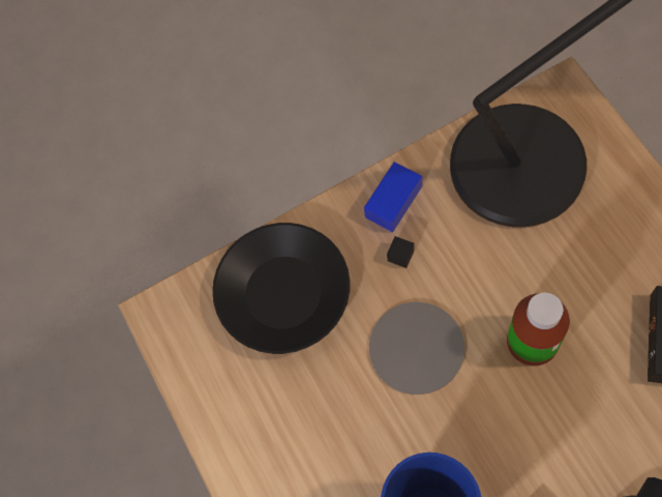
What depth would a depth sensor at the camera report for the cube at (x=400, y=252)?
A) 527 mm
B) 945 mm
B

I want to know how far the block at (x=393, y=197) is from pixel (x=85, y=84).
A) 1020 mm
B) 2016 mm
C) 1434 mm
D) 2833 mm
C

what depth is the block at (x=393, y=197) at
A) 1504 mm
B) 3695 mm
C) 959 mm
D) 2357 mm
C

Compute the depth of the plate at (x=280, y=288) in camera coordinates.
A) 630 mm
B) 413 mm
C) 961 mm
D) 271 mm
C

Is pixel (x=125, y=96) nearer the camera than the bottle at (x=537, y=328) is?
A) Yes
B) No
B

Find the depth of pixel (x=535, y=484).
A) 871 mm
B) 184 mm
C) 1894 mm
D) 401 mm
A

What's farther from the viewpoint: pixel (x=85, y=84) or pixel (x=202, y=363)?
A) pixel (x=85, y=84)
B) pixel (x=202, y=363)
A

